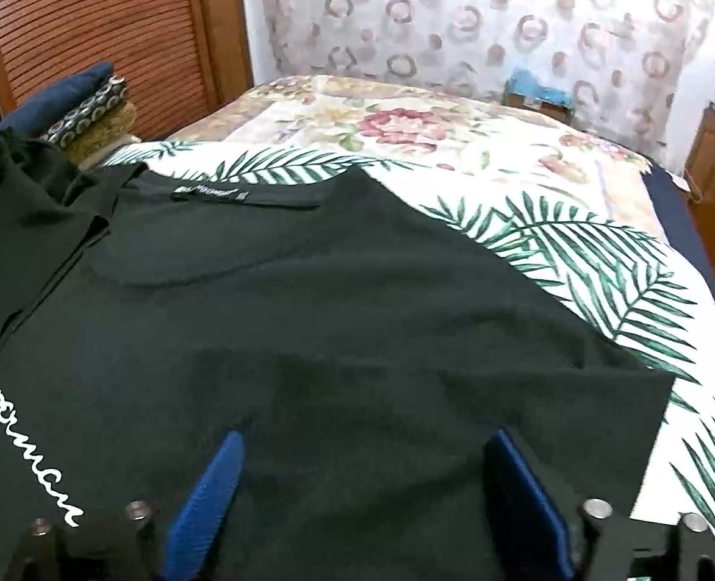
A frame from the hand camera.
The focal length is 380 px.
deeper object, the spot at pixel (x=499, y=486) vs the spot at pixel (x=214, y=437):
The spot at pixel (x=214, y=437)
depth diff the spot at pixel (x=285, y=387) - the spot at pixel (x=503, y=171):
-26.4 inches
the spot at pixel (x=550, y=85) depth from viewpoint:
55.5 inches
